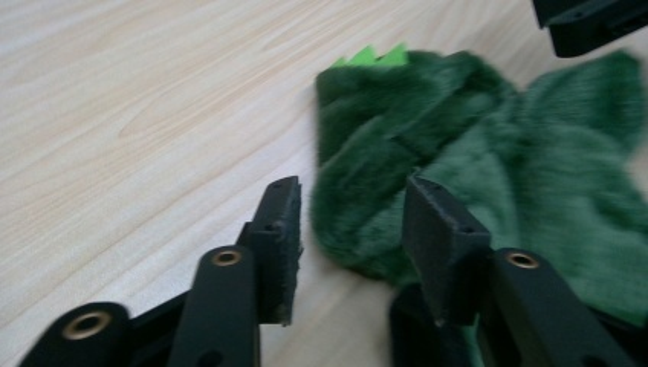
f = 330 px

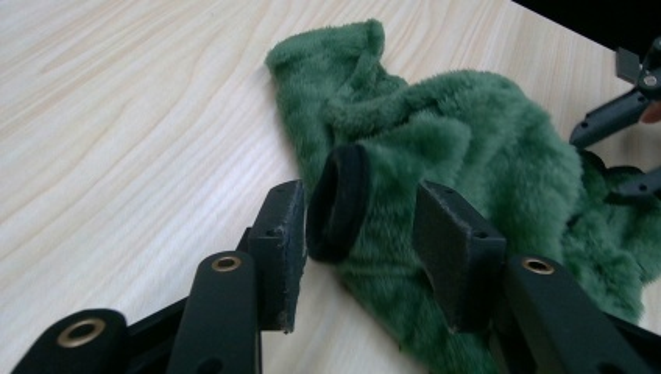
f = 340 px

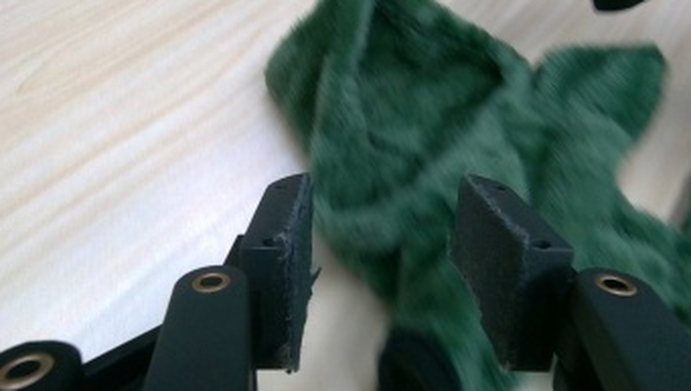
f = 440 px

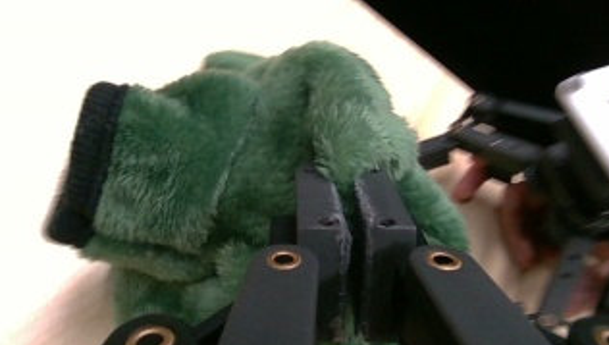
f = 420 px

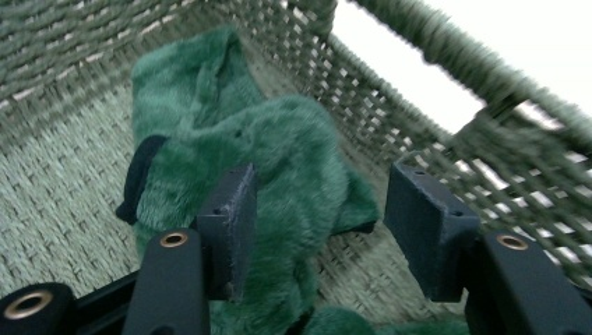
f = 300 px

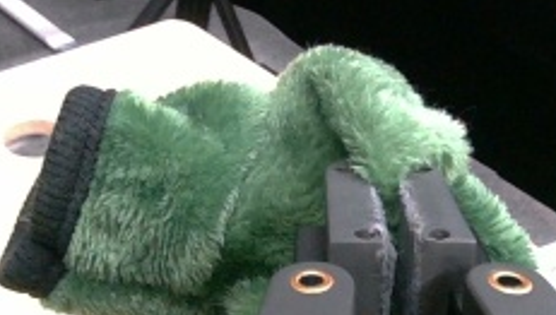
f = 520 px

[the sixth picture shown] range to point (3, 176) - 405mm
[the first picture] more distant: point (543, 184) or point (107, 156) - Point (107, 156)
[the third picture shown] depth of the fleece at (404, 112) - 178mm
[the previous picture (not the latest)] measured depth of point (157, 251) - 63mm
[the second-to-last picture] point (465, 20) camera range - 264mm
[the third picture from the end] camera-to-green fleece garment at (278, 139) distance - 122mm
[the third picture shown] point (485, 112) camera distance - 164mm
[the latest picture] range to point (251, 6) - 1648mm
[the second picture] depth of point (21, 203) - 148mm
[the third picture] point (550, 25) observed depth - 275mm
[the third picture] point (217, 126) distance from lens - 206mm
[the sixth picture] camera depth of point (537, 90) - 1117mm
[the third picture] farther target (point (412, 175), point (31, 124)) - Point (31, 124)
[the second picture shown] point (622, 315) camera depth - 166mm
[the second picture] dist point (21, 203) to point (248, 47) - 149mm
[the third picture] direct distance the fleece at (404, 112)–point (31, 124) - 163mm
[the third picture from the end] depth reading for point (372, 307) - 83mm
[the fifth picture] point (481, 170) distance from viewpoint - 135mm
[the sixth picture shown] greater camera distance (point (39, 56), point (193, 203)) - Point (39, 56)
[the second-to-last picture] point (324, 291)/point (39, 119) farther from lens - Point (39, 119)
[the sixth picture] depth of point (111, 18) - 1804mm
